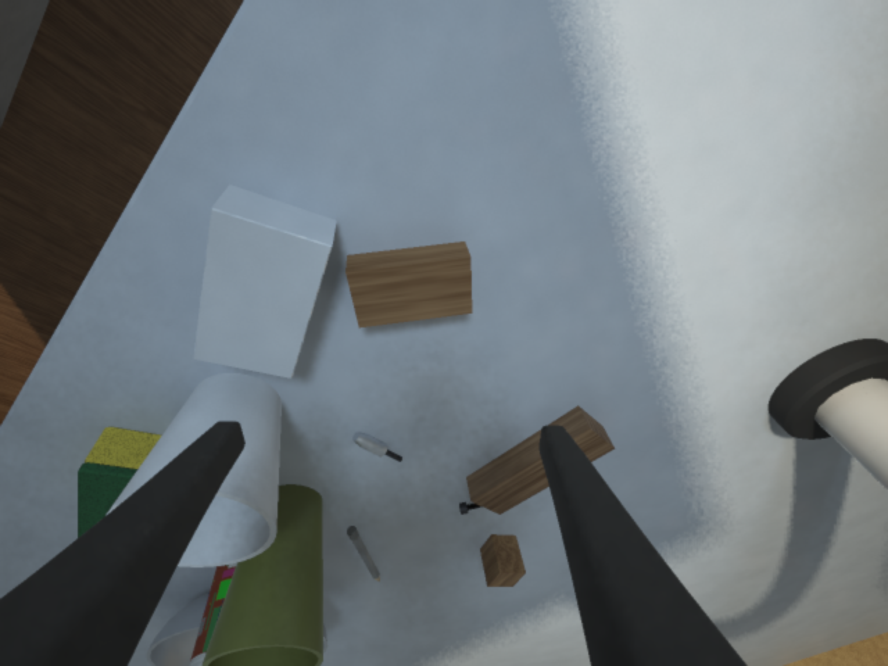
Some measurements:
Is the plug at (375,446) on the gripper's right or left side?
Left
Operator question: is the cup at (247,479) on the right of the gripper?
Nope
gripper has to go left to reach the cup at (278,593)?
Yep
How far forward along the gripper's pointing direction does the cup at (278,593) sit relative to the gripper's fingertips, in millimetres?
47 mm
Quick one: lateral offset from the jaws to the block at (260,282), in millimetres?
Left by 62 mm
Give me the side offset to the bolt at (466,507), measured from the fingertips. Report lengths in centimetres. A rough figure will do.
Right by 3 cm
